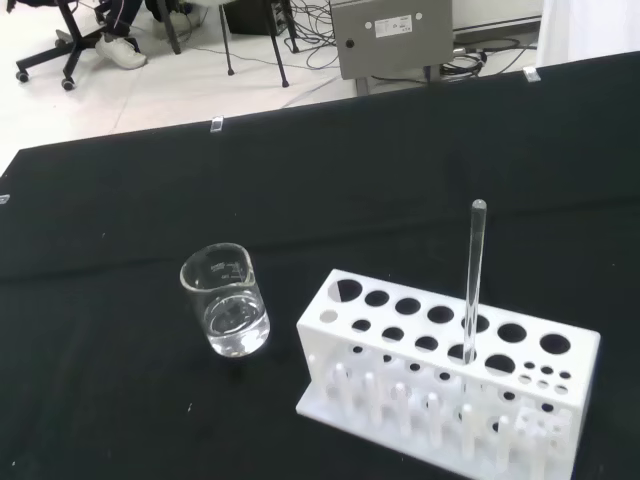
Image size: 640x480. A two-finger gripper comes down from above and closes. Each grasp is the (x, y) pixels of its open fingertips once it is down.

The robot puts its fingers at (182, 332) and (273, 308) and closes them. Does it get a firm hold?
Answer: No

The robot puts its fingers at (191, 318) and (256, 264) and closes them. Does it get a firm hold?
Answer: Yes

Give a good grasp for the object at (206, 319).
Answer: [[178, 304], [265, 271]]

